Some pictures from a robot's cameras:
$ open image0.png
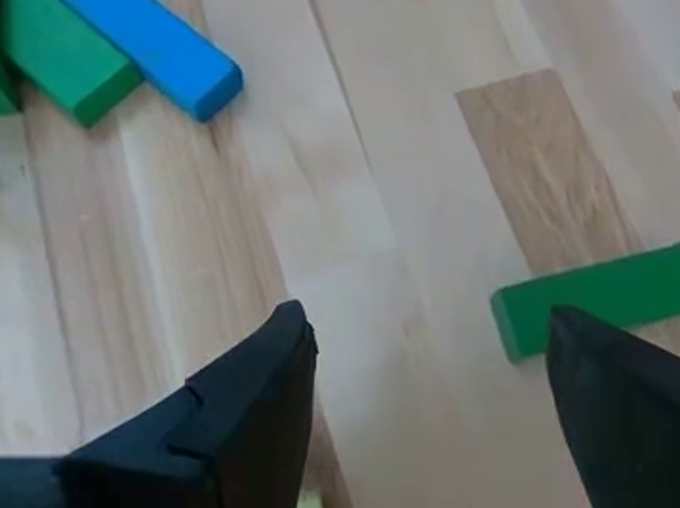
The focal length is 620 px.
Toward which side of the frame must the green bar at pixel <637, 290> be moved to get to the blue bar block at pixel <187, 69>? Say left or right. Left.
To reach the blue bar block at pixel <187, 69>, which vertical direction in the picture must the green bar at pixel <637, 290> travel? Up.
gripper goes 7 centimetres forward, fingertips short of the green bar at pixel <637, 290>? Yes.
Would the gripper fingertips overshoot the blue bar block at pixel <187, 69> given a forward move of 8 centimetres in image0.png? No.
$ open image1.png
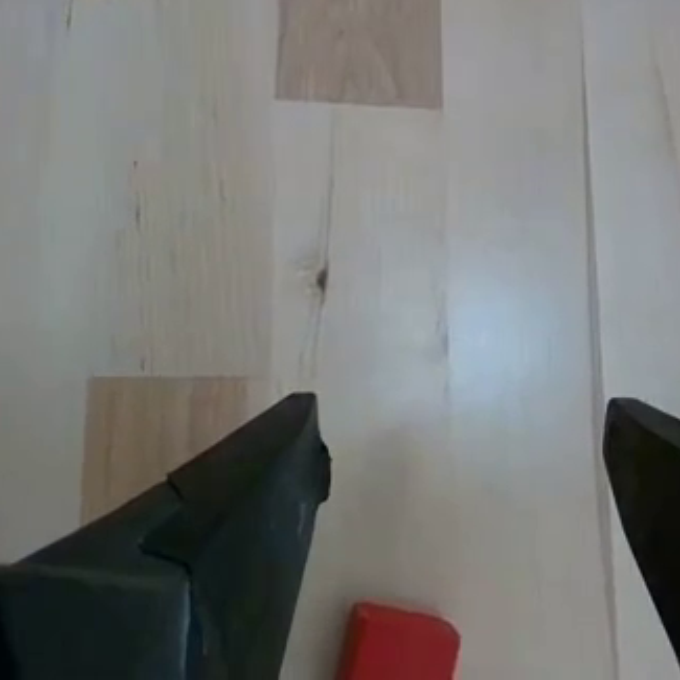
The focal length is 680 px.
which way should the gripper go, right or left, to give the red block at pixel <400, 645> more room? Right.
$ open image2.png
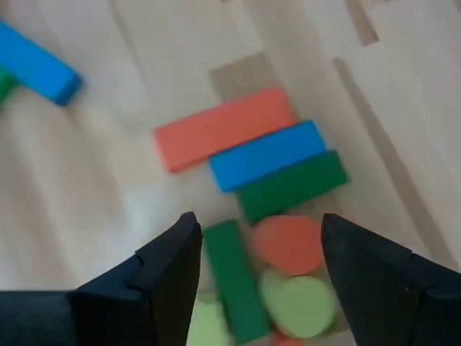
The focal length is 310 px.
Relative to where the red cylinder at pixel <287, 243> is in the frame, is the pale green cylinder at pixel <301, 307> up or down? Down.
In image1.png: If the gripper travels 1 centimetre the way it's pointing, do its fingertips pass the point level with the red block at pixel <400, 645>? No.
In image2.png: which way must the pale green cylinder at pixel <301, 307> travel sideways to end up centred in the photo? Left.
